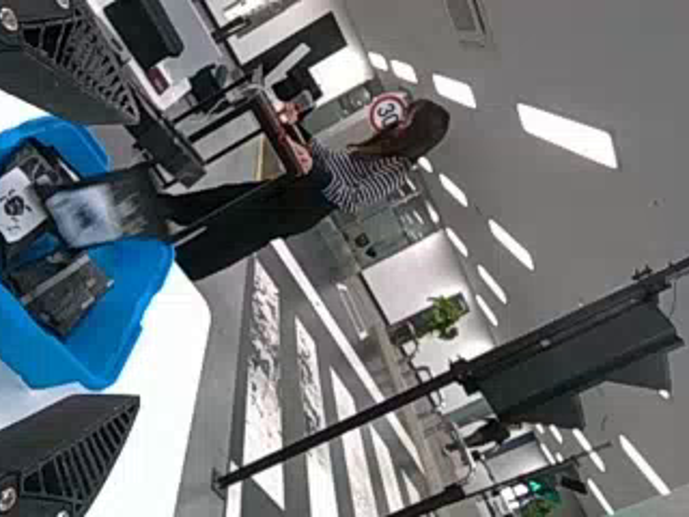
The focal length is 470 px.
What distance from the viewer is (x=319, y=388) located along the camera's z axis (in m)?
4.012

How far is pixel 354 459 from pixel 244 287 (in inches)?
71.26

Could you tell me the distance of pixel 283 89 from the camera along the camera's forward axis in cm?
227.7

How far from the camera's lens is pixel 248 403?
2651 millimetres

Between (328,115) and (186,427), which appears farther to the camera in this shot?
(328,115)

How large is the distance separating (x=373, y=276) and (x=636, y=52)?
475.3 cm

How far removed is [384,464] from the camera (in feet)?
16.266

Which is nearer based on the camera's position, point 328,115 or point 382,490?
point 382,490

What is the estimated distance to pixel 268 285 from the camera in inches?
164.73

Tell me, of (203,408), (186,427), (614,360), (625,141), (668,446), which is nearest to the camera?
(186,427)

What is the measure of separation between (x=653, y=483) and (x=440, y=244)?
3826 millimetres

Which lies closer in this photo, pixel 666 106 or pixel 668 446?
pixel 666 106

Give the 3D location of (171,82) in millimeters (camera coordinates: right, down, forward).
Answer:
(-586, -593, 1530)

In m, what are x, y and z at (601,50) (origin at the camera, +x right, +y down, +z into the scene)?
(1.530, -1.245, 2.885)

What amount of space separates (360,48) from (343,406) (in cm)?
477.2

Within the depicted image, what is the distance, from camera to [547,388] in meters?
1.795

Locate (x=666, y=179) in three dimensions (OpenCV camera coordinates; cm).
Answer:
(190.7, -47.0, 290.6)

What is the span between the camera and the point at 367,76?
21.370 feet

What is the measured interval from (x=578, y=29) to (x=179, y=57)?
258.7cm

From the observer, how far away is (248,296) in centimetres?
356.9

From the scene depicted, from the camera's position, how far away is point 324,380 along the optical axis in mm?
4228

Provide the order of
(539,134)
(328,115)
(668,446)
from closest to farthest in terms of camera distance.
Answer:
(539,134)
(668,446)
(328,115)

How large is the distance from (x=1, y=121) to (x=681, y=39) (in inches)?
110.01
